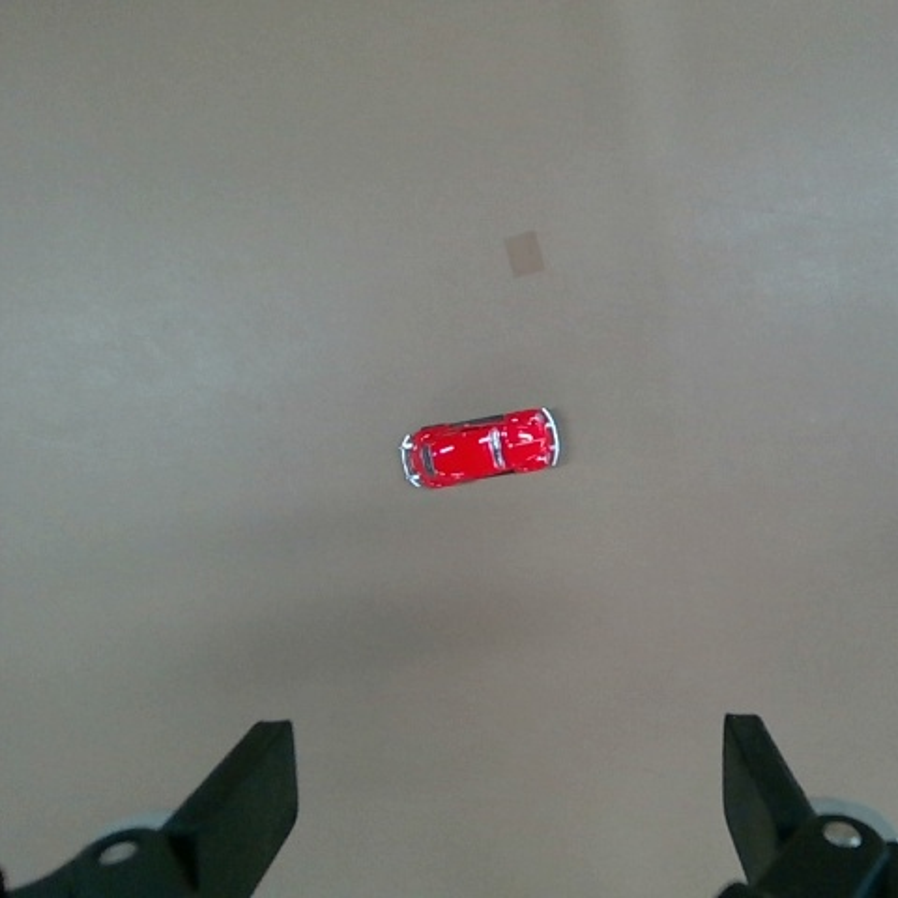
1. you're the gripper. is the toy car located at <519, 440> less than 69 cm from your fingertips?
Yes.
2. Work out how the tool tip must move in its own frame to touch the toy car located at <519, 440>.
Left 1.9 cm; up 4.3 cm; forward 36.1 cm.
